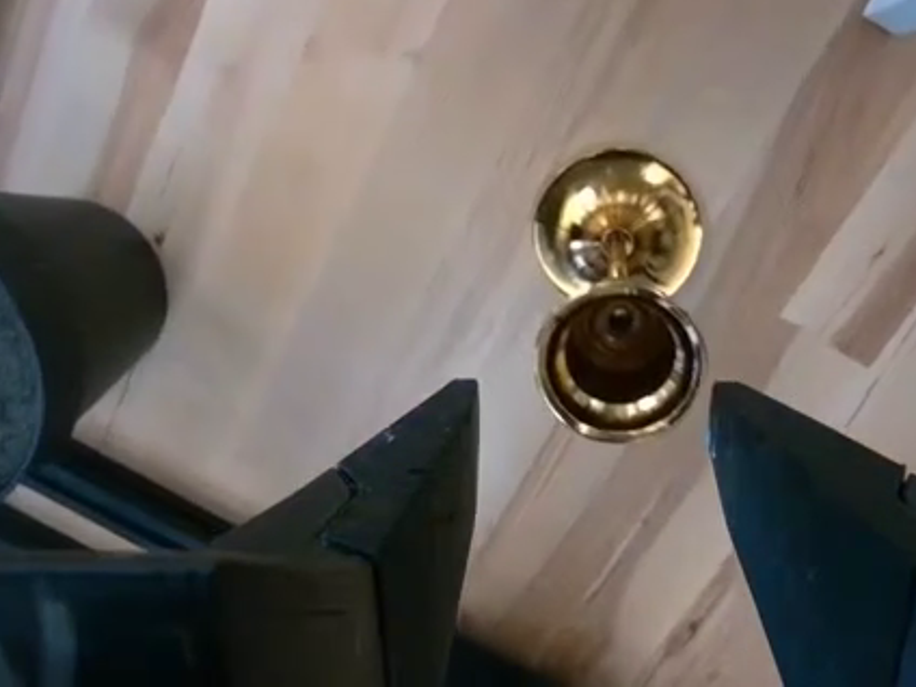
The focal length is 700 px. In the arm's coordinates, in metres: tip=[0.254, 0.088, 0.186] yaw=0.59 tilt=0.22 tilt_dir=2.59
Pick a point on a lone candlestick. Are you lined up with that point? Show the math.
Lone candlestick: at (618, 297)
Going straight down, the gripper lands at: (597, 380)
Error right in the picture ≈ 0.004 m
Error up in the picture ≈ 0.017 m
Picture right, in the arm's axes = (cos(yaw), sin(yaw)) = (cos(0.59), sin(0.59)) = (0.831, 0.556)
Picture up, in the arm's axes = (-sin(yaw), cos(yaw)) = (-0.556, 0.831)
Move = error right · picture right + error up · picture up = 0.004 · (0.831, 0.556) + 0.017 · (-0.556, 0.831) = (-0.006, 0.016) m
Target = tip + move = (0.254, 0.088) + (-0.006, 0.016) = (0.248, 0.104) m
Length of the move = √((-0.006)² + 0.016²) = 0.017 m
Lined up (within 0.02 m)? 0.017 < 0.02, so yes
